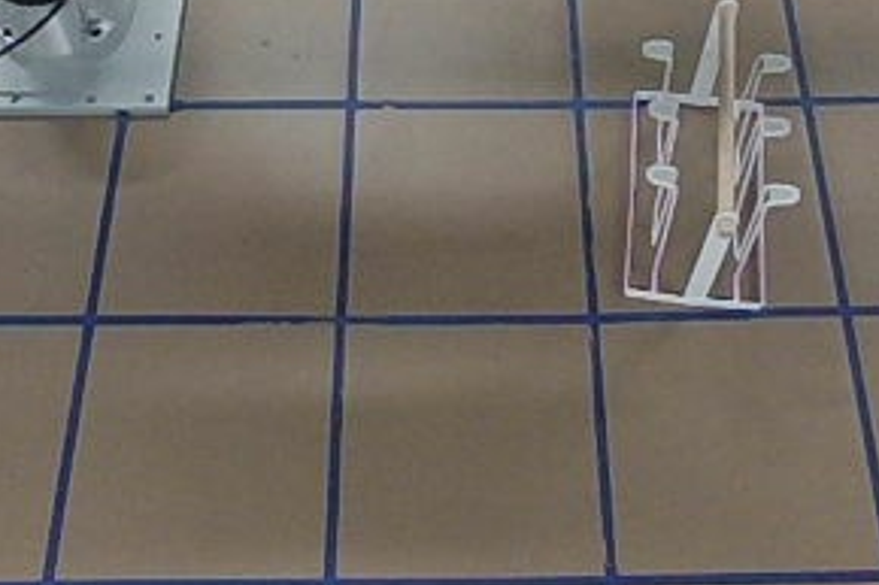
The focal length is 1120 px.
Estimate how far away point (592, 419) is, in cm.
101.1
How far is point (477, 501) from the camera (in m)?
0.978
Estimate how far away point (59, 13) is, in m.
1.140
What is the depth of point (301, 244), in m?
1.101
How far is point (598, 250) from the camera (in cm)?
109.4
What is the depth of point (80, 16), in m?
1.163
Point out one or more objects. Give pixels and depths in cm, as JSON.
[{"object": "white wire cup rack", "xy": [698, 207], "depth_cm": 111.8}]
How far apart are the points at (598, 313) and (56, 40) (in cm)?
62.3
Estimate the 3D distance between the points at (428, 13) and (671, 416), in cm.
50.8
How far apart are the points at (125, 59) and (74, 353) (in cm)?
32.4
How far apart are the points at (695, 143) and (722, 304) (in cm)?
17.6
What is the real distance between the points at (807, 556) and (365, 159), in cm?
55.4
